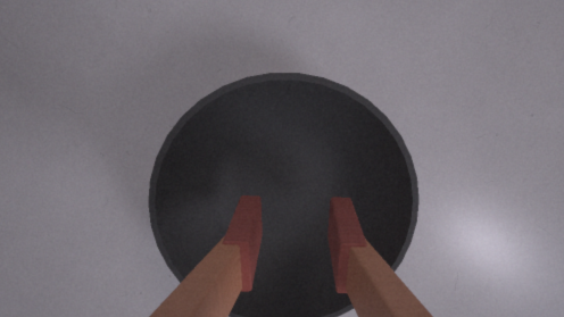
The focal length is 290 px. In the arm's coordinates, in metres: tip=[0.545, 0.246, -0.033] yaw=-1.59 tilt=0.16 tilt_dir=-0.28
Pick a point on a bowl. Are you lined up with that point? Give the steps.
Bowl: pixel (295, 177)
Going straight down, the gripper lands at: (293, 199)
Gap right in the image ≈ 0.001 m
Gap up in the image ≈ 0.012 m
Image right, in the arm's axes = (cos(yaw), sin(yaw)) = (cos(-1.59), sin(-1.59)) = (-0.019, -1.000)
Image up, in the arm's axes = (-sin(yaw), cos(yaw)) = (1.000, -0.019)
Move = gap right · image right + gap up · image up = 0.001 · (-0.019, -1.000) + 0.012 · (1.000, -0.019) = (0.012, -0.001) m
New position = tip + move = (0.545, 0.246) + (0.012, -0.001) = (0.557, 0.245) m
Length of the move = √(0.012² + (-0.001)²) = 0.012 m
Lined up (within 0.02 m)? 0.012 < 0.02, so yes
